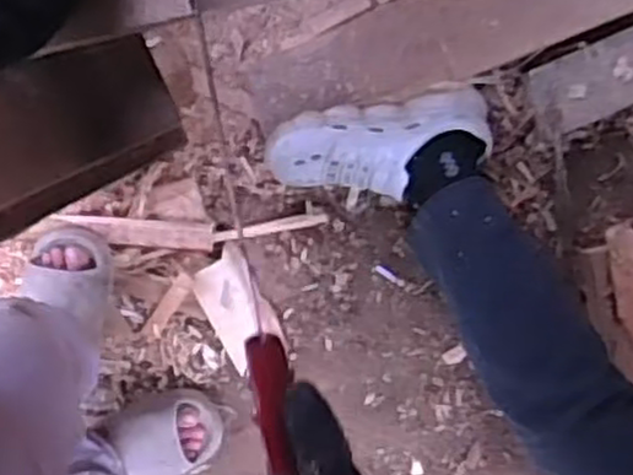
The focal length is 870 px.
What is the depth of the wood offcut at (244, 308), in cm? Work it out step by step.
Edge pixels: (228, 241), (284, 342)
True span ≈ 16.2 cm
Span in the image = √((284 - 228)² + (342 - 241)²) = 115 px
Depth = focal length × true span / span in the image = 870 × 16.2 / 115 = 122.6 cm
